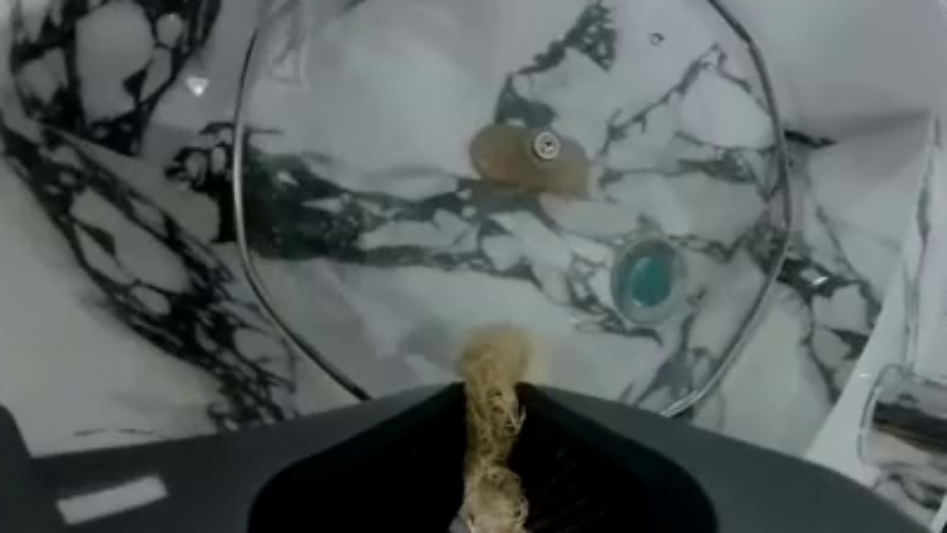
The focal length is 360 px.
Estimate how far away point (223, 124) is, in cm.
18.9
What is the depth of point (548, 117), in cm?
23.0
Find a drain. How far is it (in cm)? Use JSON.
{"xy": [649, 268], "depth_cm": 23.3}
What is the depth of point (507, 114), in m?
0.225
